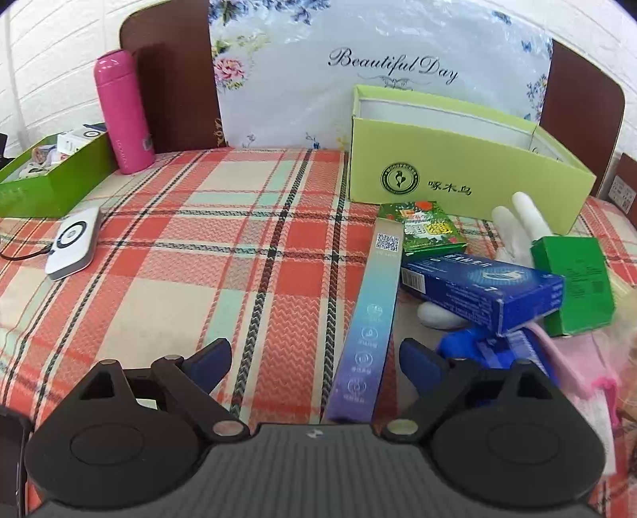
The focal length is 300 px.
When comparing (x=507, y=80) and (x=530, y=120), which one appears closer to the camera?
(x=507, y=80)

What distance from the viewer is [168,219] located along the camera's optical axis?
10.57 inches

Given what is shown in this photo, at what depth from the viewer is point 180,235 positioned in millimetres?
251

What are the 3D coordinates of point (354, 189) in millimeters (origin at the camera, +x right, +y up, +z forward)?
(38, 76, 271)

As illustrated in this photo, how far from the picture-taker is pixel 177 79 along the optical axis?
32.9 centimetres

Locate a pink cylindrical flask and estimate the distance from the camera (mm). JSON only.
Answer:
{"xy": [122, 112], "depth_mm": 306}

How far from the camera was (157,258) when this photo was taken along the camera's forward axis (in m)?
0.230

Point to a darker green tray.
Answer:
[52,183]

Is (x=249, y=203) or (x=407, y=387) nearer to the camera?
(x=407, y=387)

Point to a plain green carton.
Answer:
[573, 287]

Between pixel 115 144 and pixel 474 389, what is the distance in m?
0.485

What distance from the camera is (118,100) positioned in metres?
0.290

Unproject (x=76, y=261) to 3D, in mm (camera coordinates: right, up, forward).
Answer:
(-221, 8, 208)

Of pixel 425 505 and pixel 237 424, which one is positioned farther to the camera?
pixel 237 424

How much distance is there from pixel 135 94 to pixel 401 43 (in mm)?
364

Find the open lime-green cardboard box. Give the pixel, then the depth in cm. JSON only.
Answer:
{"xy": [458, 175], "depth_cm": 24.0}

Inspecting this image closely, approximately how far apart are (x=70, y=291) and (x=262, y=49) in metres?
0.354

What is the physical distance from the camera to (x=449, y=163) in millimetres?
233

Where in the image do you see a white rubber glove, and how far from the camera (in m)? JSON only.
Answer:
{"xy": [522, 227], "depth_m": 0.177}

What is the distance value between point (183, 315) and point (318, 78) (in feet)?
1.068

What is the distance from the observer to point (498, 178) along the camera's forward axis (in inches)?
9.12

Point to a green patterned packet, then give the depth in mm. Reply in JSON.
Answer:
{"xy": [432, 229], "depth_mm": 229}

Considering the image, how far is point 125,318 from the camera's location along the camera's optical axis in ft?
0.610
